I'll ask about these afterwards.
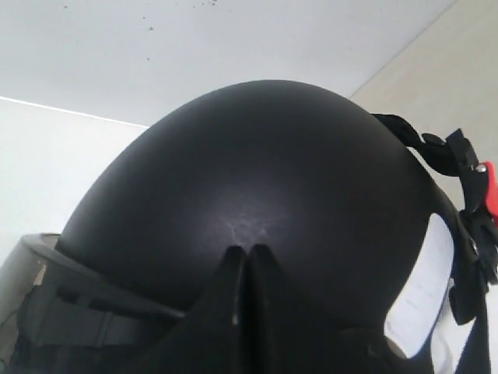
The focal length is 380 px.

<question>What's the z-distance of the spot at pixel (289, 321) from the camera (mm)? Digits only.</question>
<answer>76</answer>
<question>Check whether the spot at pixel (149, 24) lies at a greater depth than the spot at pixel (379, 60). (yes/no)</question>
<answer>no</answer>
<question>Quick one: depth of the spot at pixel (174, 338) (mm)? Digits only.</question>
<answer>70</answer>
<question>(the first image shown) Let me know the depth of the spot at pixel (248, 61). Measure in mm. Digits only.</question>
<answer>691</answer>
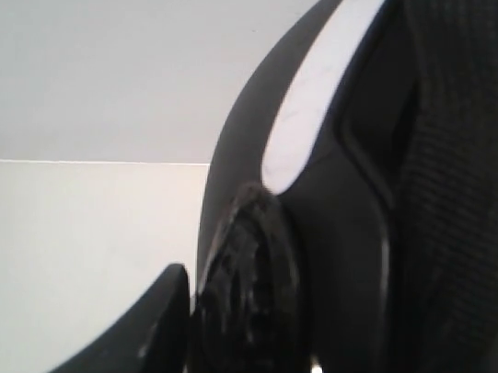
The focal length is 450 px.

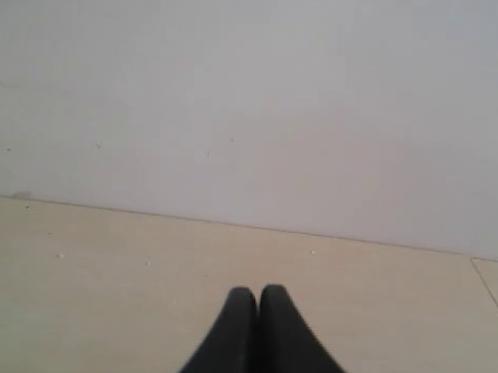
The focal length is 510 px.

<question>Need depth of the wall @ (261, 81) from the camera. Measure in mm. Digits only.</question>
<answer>548</answer>
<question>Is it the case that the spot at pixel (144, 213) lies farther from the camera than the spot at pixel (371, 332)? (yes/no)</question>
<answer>yes</answer>
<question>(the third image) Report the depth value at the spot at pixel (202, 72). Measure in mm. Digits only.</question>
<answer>542</answer>
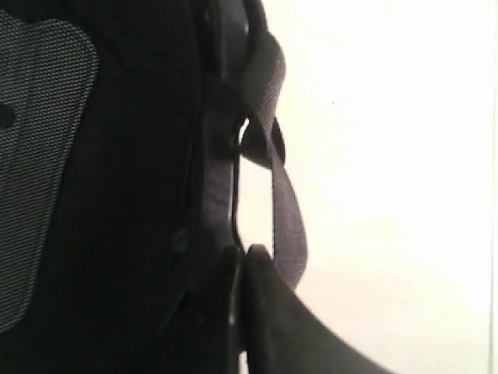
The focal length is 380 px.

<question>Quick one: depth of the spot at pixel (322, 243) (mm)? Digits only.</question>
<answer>310</answer>
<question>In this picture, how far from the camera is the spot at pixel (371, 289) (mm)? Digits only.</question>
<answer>323</answer>
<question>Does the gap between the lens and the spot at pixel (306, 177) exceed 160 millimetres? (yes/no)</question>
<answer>yes</answer>
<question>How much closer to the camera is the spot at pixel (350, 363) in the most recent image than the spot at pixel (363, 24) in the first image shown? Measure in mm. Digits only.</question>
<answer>567</answer>
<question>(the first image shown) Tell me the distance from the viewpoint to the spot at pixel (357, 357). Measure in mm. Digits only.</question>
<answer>64</answer>
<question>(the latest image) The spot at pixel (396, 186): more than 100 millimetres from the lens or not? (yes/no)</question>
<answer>yes</answer>
